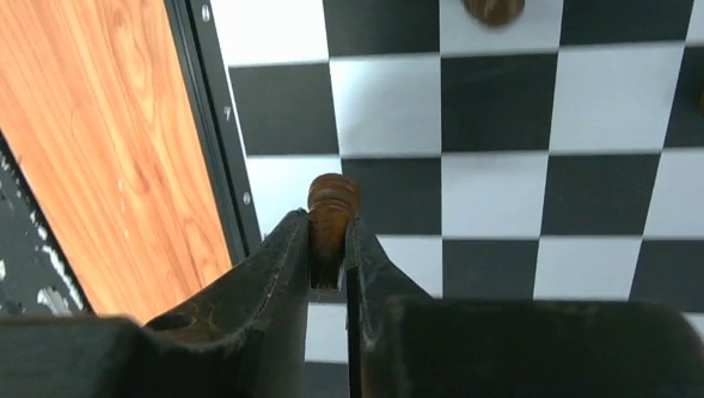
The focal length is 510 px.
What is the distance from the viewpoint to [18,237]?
0.256 meters

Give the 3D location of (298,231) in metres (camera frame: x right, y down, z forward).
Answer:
(-0.013, 0.008, 0.127)

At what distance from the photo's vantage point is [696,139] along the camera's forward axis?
0.534 feet

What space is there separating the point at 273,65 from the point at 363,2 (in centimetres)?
3.7

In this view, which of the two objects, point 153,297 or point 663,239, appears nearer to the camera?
point 663,239

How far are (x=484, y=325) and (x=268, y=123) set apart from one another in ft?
0.508

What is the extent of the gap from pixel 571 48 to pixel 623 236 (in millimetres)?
75

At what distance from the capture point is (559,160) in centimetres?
17.3

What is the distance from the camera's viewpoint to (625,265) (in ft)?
0.632

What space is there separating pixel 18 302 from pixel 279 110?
211 millimetres

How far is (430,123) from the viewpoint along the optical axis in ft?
0.563

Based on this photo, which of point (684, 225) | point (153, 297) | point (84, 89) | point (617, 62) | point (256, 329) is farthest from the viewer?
point (153, 297)

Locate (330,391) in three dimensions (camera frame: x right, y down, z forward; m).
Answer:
(-0.011, 0.093, 0.256)

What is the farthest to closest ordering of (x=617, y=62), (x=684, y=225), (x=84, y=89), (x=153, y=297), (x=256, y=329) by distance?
(x=153, y=297)
(x=84, y=89)
(x=684, y=225)
(x=617, y=62)
(x=256, y=329)

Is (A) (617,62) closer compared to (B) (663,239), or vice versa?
(A) (617,62)

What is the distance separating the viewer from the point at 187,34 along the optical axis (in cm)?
16.3

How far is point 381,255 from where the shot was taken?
10.9 centimetres

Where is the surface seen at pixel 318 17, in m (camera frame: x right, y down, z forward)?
(-0.011, -0.057, 0.157)

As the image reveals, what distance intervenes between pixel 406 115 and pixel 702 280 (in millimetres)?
128

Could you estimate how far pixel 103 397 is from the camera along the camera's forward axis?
0.034 metres

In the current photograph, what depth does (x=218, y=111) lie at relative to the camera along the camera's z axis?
0.591ft

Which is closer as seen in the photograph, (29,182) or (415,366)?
(415,366)

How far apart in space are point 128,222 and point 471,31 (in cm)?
17.8
